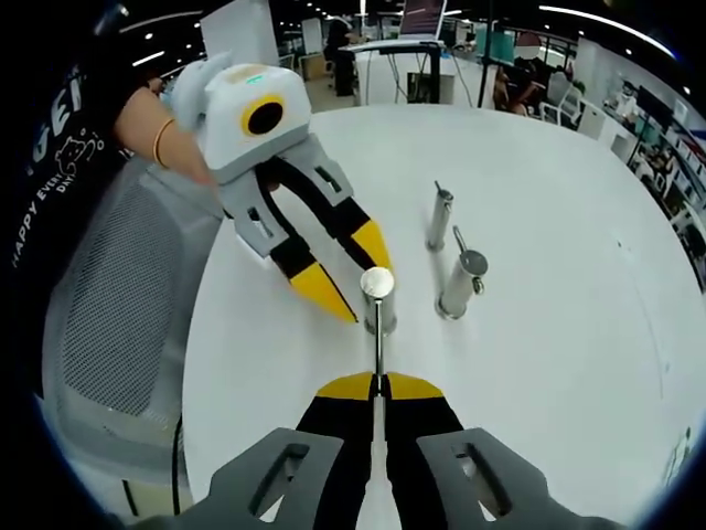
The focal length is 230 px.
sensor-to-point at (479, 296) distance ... 7.4 in
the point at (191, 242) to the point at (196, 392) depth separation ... 4.4 in
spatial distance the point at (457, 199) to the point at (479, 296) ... 5.1 in
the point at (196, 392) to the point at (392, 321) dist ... 7.7 in
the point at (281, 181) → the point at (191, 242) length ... 8.5 in
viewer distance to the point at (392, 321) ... 7.0 in
